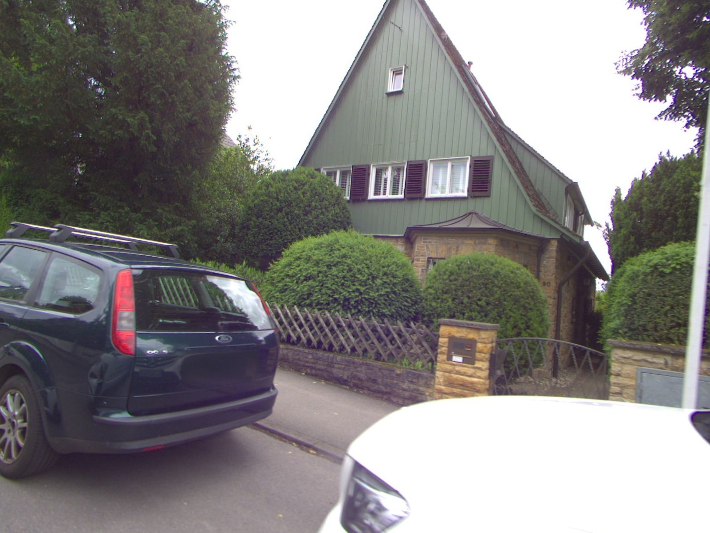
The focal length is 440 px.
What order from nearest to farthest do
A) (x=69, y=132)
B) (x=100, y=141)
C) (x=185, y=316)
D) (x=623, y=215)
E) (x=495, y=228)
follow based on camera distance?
1. (x=185, y=316)
2. (x=495, y=228)
3. (x=100, y=141)
4. (x=69, y=132)
5. (x=623, y=215)

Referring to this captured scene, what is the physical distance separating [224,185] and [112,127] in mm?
4255

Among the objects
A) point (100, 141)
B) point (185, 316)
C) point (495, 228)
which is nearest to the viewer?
point (185, 316)

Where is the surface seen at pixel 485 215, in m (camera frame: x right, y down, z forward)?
(3.38, -1.27, 11.22)

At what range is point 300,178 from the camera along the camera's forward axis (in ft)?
37.7

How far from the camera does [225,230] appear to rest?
13454 millimetres

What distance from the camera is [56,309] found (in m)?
3.80

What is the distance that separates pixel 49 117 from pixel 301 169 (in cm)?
577

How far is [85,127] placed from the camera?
35.3 feet

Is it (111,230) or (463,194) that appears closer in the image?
(111,230)

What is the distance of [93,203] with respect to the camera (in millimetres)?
11130

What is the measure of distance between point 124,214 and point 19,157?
449 cm

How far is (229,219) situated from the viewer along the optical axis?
14.2m

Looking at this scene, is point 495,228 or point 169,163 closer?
point 495,228

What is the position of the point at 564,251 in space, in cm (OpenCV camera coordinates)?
(536, -37, 1107)

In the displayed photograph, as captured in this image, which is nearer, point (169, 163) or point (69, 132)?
point (169, 163)

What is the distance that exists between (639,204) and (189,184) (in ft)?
43.4

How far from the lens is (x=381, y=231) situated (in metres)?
12.8

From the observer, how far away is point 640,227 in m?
13.2

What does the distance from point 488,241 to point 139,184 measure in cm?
852

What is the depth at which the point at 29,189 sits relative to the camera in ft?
40.0

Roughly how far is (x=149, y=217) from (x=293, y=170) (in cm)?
391

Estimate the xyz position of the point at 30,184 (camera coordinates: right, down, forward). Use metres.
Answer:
(-9.65, -2.36, 13.43)
